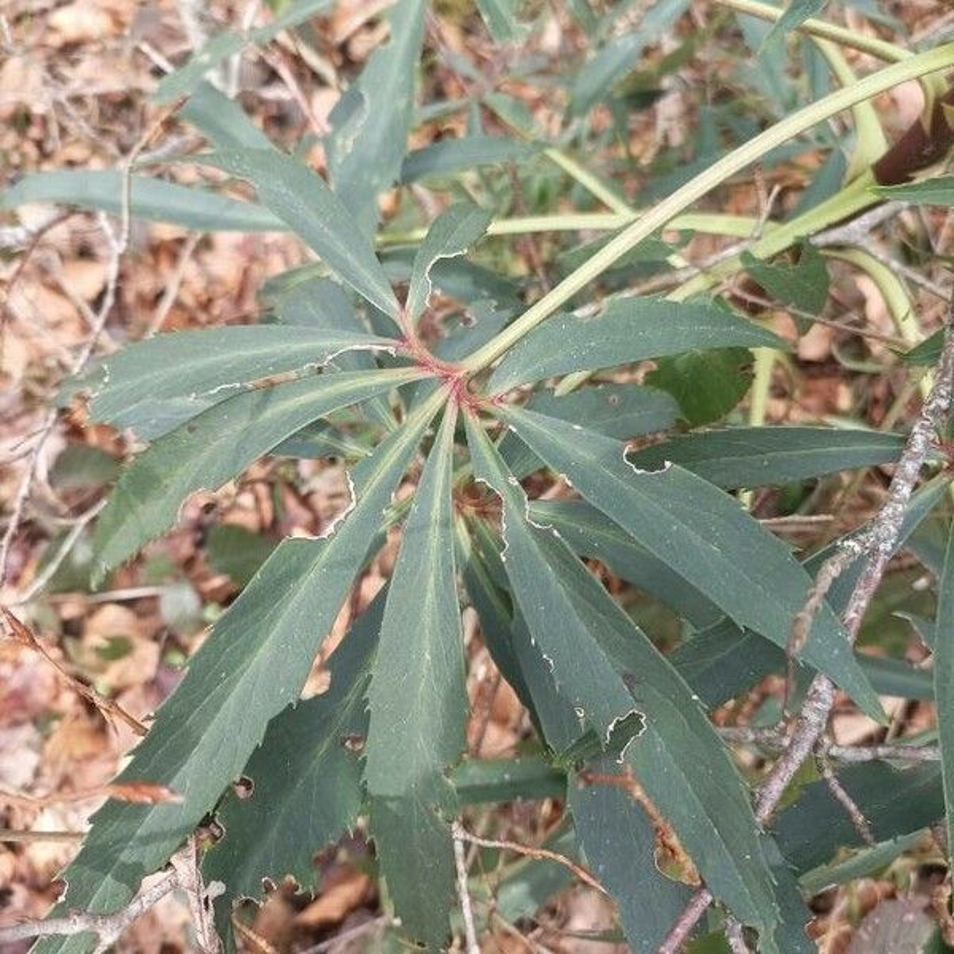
the surface at (641,738) depth estimate (inches):
14.3
nearest pick (the bare twig at (832,748), the thin stick at (531,854)):
bare twig
viewer distance to the green stalk at (595,226) (inches):
20.3
lens-to-narrow green leaflet at (417,706) distance (inches):
14.4
depth to the surface at (345,161) (inches):
19.4
distance between the surface at (172,558) and the bare twig at (832,748) (inches):
14.3
the surface at (172,558) distance to camera (inches):
26.6
